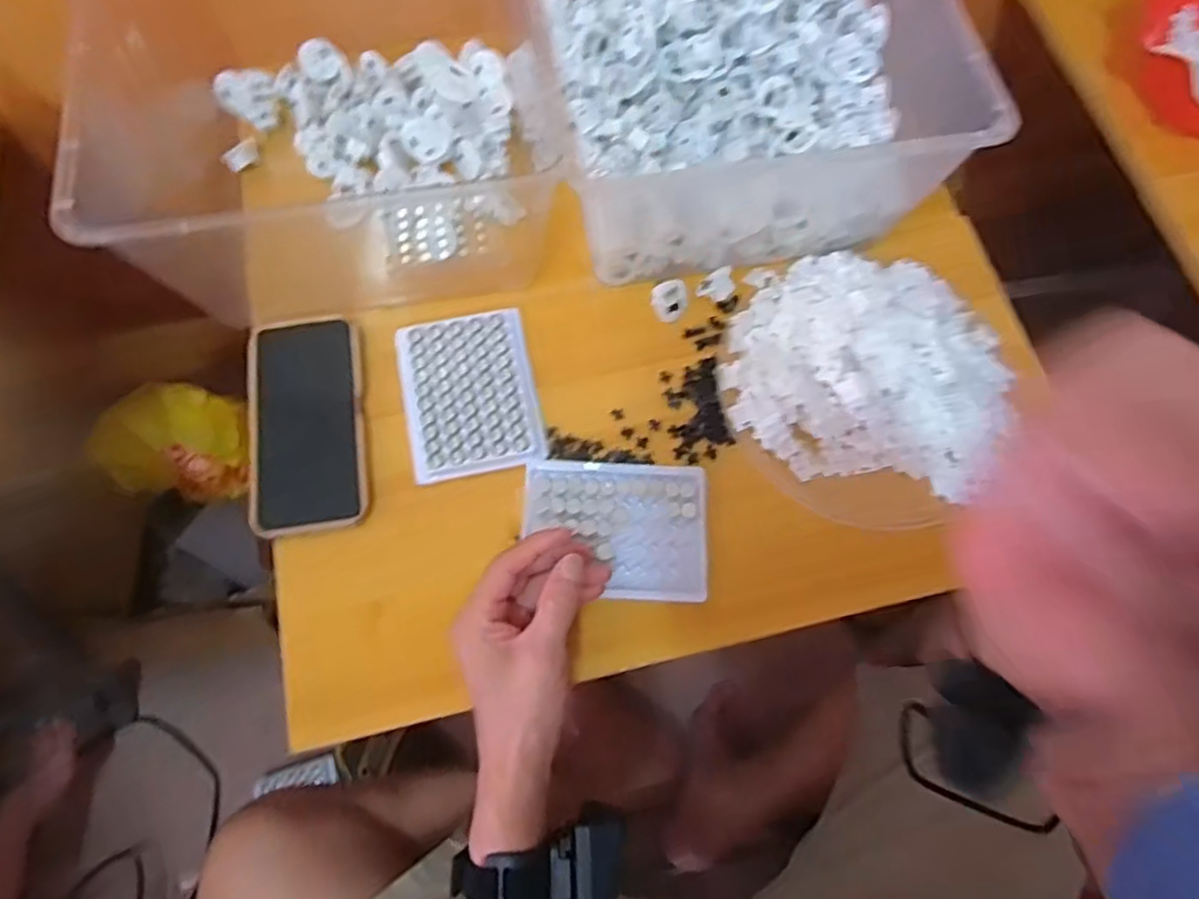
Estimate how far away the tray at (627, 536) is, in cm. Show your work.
Edge pixels: (521, 530), (706, 530)
Physical size ≈ 12.9 cm
Apparent size = 706 − 521 = 185 px
Focal length ≈ 680 px
Distance from the camera = focal length × physical size ÷ apparent size = 680 × 12.9 ÷ 185 = 47.4 cm
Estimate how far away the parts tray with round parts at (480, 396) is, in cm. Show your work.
Edge pixels: (455, 317), (483, 473)
Physical size ≈ 12.2 cm
Apparent size = √((483 − 455)² + (473 − 317)²) = 158 px
Distance from the camera = focal length × physical size ÷ apparent size = 680 × 12.2 ÷ 158 = 52.5 cm
